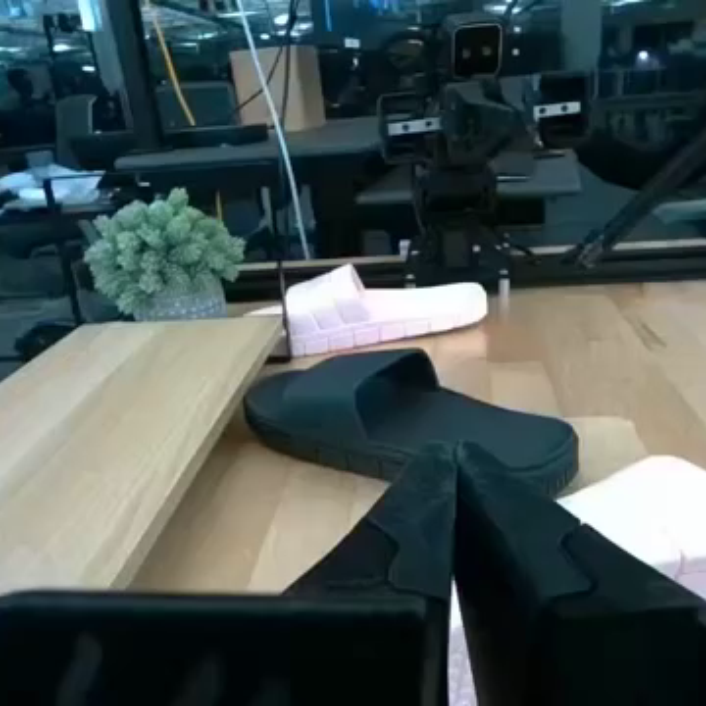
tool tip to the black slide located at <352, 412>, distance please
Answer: 11.5 inches.
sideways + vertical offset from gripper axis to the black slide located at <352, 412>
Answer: 1.4 inches to the left and 4.4 inches down.
